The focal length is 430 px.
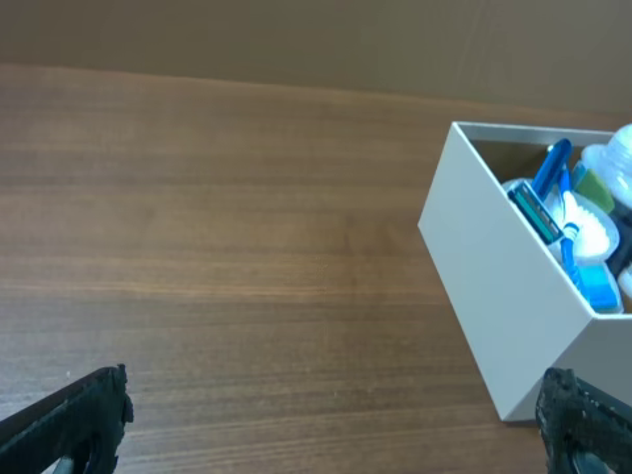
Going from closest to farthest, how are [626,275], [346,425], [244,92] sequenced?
[346,425] → [626,275] → [244,92]

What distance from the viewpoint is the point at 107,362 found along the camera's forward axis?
25.6 centimetres

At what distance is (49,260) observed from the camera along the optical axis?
0.311m

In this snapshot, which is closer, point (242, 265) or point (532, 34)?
point (242, 265)

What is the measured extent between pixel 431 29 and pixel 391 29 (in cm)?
5.3

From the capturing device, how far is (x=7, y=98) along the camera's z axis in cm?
47.9

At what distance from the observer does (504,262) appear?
0.246 m

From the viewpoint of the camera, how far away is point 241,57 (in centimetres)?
55.7

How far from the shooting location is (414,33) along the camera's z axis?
55.1cm

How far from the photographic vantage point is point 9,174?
38.0 cm

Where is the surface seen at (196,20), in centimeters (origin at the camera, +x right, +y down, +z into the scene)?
(-14.4, -26.4, 52.6)

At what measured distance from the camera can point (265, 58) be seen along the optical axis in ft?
1.838

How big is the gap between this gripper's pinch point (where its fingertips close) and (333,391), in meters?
0.170

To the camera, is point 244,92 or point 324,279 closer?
point 324,279

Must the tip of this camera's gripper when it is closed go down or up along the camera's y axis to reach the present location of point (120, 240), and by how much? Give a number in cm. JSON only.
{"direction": "up", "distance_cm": 3.2}

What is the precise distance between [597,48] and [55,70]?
71.9 centimetres

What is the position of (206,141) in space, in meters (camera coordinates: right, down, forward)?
(-0.114, -0.100, 0.453)

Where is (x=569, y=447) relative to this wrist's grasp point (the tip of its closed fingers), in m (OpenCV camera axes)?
(0.046, 0.007, -0.014)

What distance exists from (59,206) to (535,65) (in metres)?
0.608

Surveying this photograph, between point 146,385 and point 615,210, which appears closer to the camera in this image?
point 146,385

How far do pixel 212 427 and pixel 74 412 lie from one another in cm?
17.0

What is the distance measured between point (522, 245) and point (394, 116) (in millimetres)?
352

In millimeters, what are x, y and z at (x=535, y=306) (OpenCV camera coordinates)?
(115, 36, 218)

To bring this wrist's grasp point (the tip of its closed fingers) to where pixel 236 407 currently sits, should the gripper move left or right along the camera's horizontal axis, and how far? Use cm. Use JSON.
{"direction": "left", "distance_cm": 4.8}

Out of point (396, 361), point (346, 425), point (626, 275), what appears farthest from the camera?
point (626, 275)

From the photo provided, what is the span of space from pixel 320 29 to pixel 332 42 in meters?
0.023

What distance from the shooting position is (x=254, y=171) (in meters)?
0.420
